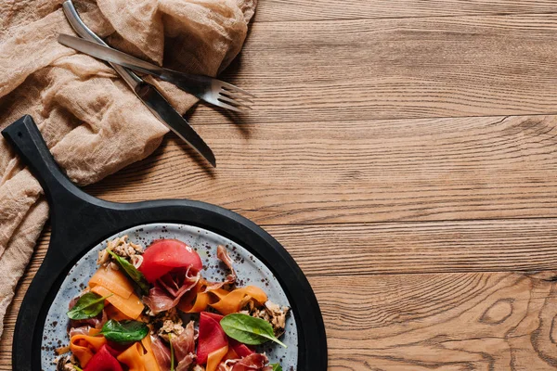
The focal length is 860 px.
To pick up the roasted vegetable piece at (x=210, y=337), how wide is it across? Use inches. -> My estimate is 1.1 inches.
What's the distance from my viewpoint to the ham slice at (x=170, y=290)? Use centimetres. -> 84.2 centimetres from the camera.
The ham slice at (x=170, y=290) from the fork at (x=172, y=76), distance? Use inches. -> Straight line: 8.7 inches.
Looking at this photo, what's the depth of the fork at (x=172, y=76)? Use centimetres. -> Its depth is about 89.3 centimetres.
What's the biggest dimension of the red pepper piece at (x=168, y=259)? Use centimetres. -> Roughly 5.5 centimetres at its longest.
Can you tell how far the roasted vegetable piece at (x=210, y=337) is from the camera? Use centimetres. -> I'd estimate 84.0 centimetres.
